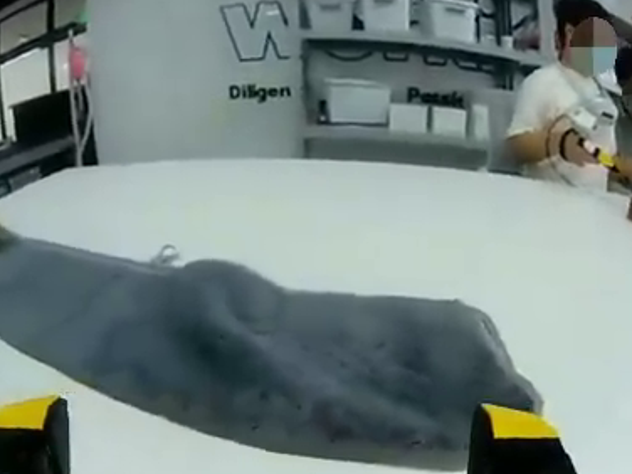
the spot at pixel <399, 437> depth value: 7.3 in
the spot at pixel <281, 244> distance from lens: 17.7 in
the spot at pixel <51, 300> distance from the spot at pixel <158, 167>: 25.9 in
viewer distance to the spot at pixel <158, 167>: 34.5 in
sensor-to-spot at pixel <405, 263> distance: 16.2 in
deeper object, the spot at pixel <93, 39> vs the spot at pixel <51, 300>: the spot at pixel <93, 39>
